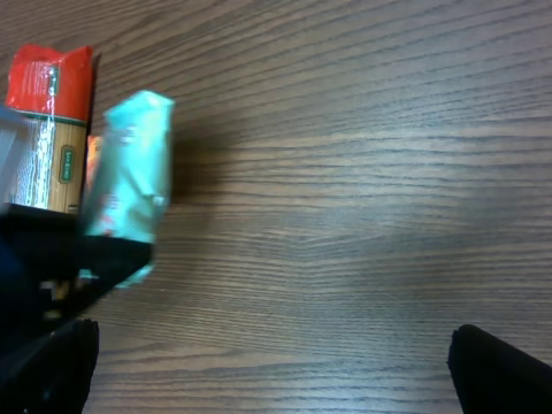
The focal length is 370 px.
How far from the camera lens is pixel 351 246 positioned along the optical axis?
10.56 inches

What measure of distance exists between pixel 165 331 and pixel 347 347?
0.157 meters

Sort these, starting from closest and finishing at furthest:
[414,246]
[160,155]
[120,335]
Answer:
[160,155] → [414,246] → [120,335]

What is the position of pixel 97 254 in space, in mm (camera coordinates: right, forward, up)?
(-101, 209, -27)

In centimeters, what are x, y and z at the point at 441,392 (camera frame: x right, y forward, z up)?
(11.2, 25.1, -12.5)

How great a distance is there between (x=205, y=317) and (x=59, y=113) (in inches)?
8.47

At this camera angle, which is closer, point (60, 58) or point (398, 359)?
point (398, 359)

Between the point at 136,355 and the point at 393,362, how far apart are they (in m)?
0.222

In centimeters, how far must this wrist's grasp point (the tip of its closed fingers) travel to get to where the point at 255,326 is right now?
20.9

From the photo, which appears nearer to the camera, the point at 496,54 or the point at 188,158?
the point at 496,54

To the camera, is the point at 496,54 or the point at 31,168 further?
the point at 31,168

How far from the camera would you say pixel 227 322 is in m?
0.302

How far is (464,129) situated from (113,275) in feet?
0.775

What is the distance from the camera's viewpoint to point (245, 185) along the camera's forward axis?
294 millimetres

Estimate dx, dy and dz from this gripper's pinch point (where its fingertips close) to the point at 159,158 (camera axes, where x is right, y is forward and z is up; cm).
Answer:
(-6.8, 12.5, 6.3)

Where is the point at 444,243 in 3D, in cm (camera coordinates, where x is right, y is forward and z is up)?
(11.2, 24.8, -2.4)

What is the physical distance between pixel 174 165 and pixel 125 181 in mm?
101

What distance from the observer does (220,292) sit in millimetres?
304

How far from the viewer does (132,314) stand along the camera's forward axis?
333mm

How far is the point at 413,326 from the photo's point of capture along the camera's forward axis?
25.6 cm

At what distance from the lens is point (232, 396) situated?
0.303 m

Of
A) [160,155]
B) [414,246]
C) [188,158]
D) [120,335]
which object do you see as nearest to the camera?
[160,155]

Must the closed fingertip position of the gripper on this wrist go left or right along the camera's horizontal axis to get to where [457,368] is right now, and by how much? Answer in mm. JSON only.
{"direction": "right", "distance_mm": 46}

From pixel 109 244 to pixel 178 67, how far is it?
0.169m

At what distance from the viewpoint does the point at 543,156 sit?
22.8cm

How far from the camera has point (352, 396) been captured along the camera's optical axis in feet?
0.889

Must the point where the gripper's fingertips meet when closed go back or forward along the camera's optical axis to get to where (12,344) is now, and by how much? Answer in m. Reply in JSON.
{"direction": "forward", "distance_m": 0.070}
